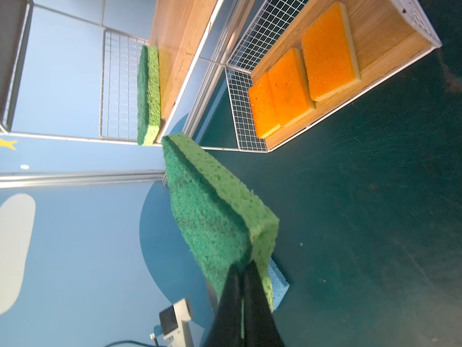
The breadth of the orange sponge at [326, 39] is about 73mm.
